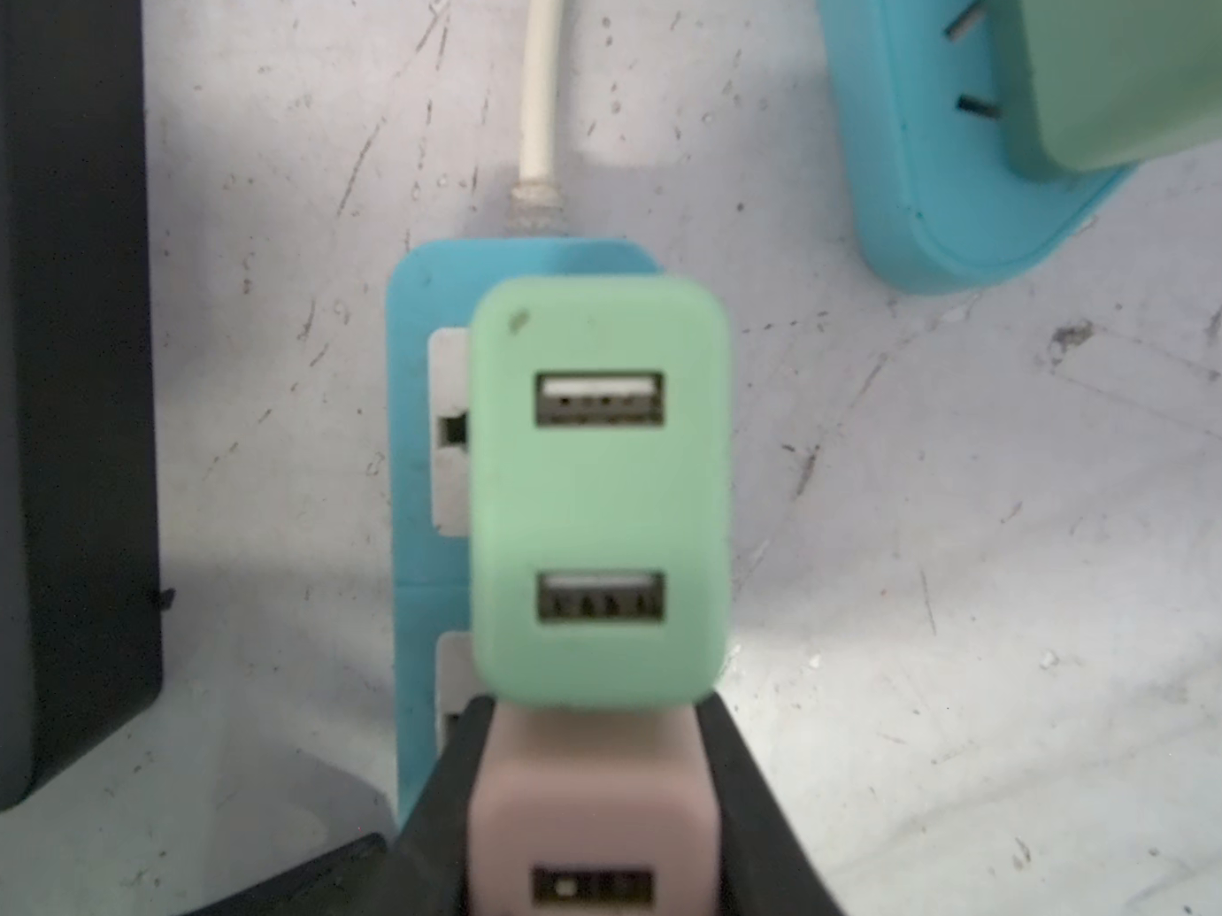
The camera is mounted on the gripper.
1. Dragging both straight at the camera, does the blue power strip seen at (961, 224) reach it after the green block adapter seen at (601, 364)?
Yes.
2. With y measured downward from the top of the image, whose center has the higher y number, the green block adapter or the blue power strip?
The green block adapter.
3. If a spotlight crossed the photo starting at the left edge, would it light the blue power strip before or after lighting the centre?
After.
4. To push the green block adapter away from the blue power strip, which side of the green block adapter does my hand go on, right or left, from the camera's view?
Right.
